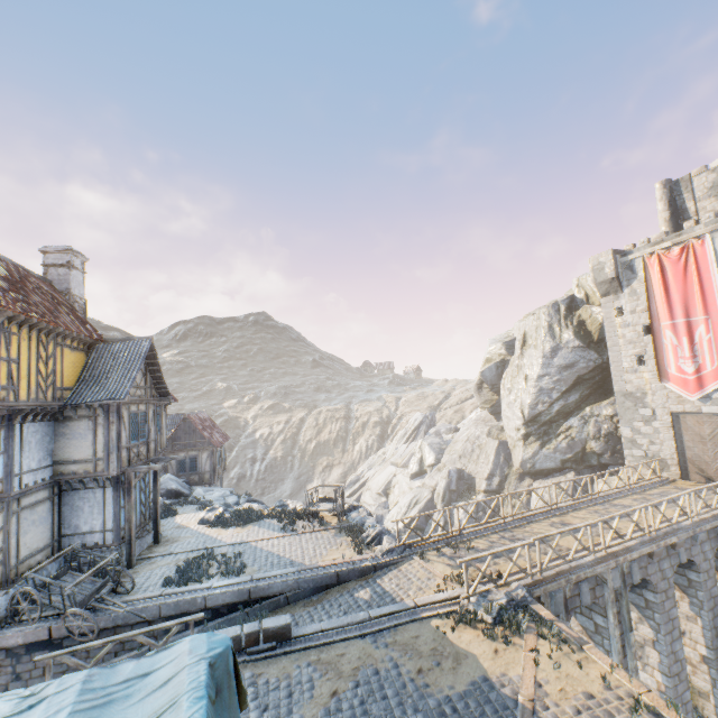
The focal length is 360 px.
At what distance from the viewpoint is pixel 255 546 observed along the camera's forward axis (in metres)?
16.3

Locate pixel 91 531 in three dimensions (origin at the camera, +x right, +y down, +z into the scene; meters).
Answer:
(-11.10, 7.14, 14.89)

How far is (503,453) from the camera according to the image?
3406 cm

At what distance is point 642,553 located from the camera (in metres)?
13.5

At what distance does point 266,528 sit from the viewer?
60.6 feet

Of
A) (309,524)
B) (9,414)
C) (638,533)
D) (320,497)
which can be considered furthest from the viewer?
(320,497)

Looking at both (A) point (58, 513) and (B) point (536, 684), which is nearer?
(B) point (536, 684)

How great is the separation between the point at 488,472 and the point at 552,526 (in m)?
18.6

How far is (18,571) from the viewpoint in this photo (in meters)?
12.3

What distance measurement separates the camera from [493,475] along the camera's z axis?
33.3 m

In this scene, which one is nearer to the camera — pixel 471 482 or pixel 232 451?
pixel 471 482

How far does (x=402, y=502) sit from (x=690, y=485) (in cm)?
2465

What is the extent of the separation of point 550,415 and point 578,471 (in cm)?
462

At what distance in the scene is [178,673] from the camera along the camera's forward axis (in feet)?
14.9

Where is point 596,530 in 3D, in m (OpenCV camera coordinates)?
(9.95, 7.17, 15.05)

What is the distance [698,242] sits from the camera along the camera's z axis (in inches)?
780

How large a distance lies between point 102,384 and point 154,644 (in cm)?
1071

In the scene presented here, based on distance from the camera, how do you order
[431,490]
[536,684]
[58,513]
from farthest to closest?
[431,490] > [58,513] > [536,684]

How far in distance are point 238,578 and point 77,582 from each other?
16.1 feet

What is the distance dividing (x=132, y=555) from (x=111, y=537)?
1159 mm

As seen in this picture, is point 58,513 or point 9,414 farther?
point 58,513

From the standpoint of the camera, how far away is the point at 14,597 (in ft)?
37.6

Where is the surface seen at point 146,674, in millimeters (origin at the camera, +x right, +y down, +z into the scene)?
(-2764, 4106, 4668)
